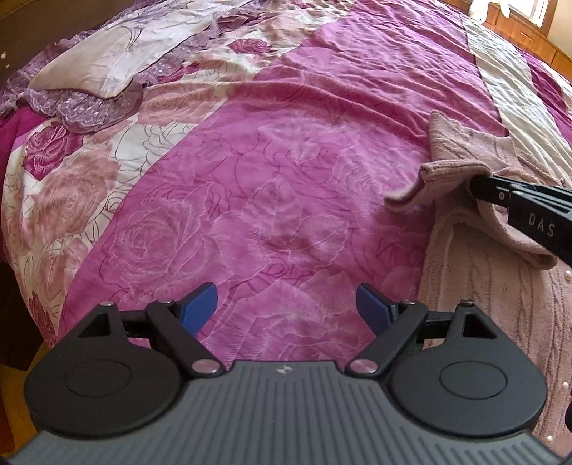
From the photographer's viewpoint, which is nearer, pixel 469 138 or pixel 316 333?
pixel 316 333

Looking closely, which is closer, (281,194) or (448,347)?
(448,347)

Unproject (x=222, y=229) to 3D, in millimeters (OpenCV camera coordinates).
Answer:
(-51, 3, 211)

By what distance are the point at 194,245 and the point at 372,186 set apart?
169 mm

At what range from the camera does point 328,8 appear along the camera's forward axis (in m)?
0.642

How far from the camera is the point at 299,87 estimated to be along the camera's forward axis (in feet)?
1.065

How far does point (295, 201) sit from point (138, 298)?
15.2 cm

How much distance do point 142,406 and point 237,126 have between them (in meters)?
0.297

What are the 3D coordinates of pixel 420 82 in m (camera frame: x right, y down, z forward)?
(0.251, -0.266, 0.402)

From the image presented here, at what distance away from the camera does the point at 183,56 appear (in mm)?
390

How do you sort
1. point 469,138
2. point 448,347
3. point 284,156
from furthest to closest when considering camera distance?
point 469,138
point 284,156
point 448,347

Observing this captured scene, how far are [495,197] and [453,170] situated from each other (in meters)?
0.039

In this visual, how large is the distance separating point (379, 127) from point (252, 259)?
23.4cm

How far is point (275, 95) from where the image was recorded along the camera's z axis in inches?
12.90

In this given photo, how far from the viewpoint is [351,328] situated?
0.174 meters

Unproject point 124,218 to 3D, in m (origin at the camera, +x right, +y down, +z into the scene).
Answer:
(-0.145, -0.006, 0.211)

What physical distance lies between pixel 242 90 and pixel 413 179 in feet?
0.803

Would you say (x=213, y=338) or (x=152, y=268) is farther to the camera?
(x=152, y=268)

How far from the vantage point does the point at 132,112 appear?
30.1 centimetres

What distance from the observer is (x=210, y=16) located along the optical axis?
0.470 meters

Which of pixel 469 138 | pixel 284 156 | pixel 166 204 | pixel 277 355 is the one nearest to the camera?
pixel 277 355

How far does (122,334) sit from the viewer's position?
0.068 meters

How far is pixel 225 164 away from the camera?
0.254m
